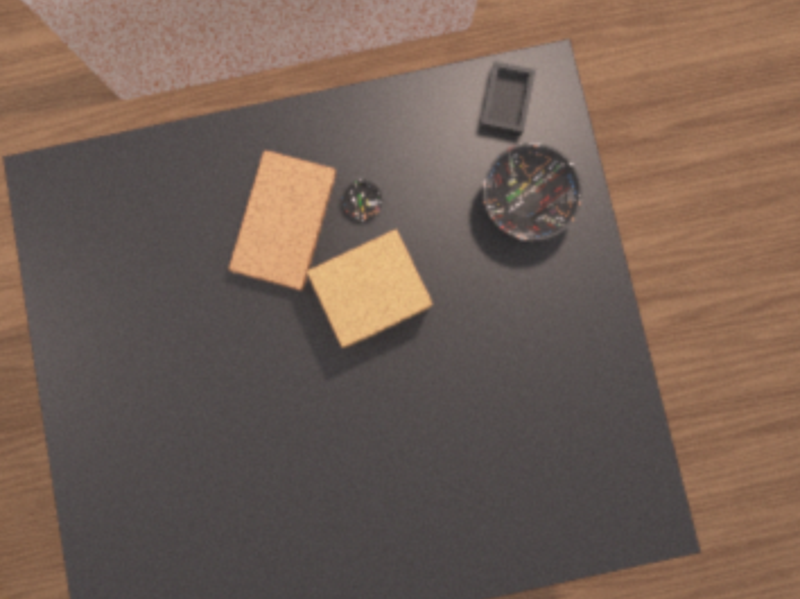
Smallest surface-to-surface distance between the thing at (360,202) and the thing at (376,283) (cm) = 4 centimetres
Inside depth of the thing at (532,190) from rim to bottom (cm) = 6 centimetres
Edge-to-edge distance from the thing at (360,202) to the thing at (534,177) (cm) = 14 centimetres
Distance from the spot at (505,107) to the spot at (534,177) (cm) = 11 centimetres
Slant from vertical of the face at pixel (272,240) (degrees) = 90°
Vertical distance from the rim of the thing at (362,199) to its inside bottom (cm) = 1 centimetre
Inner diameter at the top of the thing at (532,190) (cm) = 12 centimetres
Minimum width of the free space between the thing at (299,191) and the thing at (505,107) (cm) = 21 centimetres
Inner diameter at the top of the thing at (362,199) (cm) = 5 centimetres
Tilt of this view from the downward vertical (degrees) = 4°
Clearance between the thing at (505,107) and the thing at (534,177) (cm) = 3 centimetres
